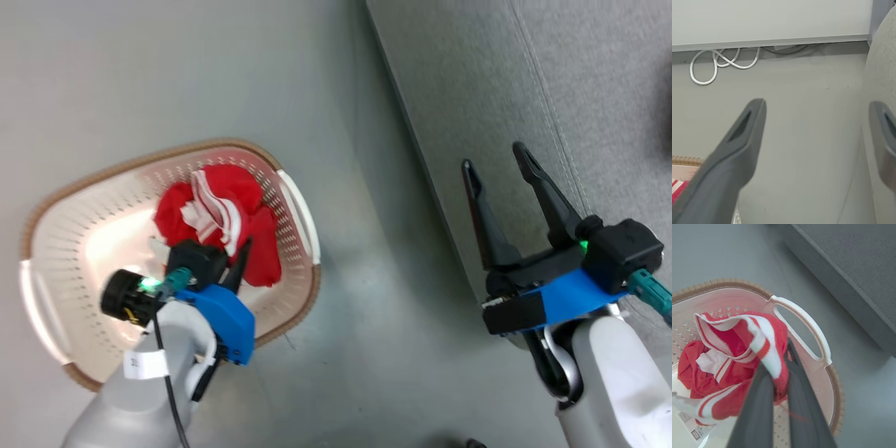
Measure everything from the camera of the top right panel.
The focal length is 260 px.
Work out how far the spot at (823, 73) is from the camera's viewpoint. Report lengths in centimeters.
Roughly 71.1 cm.
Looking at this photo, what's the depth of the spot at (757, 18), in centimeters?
Close to 65.7 cm.
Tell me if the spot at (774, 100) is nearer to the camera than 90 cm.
yes
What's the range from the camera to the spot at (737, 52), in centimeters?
Looks like 79.5 cm.
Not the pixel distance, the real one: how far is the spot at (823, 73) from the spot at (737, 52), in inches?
approx 10.7 in
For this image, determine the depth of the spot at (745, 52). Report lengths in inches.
Approximately 31.7 in.
